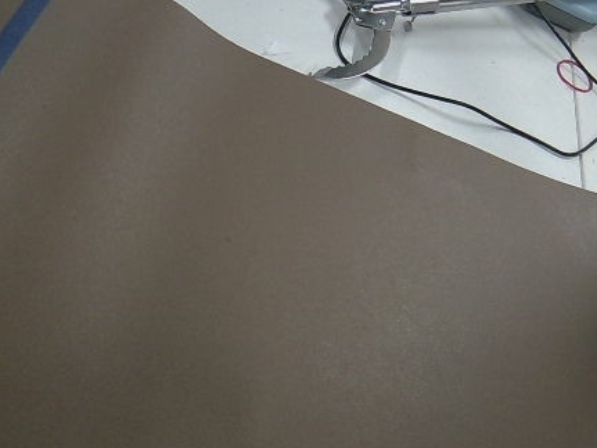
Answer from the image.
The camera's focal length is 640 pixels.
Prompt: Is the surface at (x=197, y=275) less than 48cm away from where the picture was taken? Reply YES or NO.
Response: YES

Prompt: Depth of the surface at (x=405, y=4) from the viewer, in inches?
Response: 21.7in

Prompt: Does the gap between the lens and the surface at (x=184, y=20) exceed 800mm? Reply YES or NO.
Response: NO

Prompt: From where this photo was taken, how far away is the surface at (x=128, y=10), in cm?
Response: 32.6cm

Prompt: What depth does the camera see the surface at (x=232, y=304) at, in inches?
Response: 10.3in

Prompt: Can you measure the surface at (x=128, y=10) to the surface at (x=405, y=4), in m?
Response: 0.298m

